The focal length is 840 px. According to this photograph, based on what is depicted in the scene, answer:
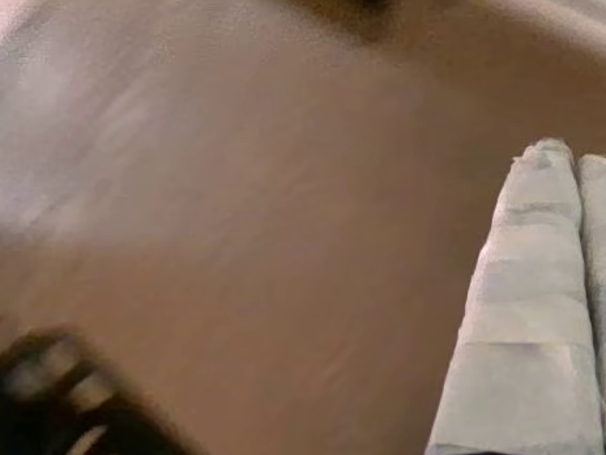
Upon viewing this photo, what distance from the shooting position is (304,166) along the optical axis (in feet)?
4.084

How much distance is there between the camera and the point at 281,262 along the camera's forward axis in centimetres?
125.3

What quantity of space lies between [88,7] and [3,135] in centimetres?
30.7

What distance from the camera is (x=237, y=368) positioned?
4.223ft

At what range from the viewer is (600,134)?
95.5cm

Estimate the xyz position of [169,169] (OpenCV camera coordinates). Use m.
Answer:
(-0.206, -0.094, 1.443)

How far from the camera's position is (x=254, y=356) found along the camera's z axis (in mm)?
1267

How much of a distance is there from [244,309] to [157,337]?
19.6 cm

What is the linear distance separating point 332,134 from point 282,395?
37.7 cm

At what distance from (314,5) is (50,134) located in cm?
79.7

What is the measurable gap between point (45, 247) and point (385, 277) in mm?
751

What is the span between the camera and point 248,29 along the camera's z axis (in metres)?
1.364

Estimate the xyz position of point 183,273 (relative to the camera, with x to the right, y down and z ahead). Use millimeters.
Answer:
(-177, 73, 1392)

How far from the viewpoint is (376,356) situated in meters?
1.124

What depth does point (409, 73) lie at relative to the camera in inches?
45.21

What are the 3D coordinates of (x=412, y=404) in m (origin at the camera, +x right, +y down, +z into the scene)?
(0.142, 0.229, 1.078)

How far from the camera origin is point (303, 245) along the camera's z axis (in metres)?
1.229

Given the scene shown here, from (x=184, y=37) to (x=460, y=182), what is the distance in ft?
2.002
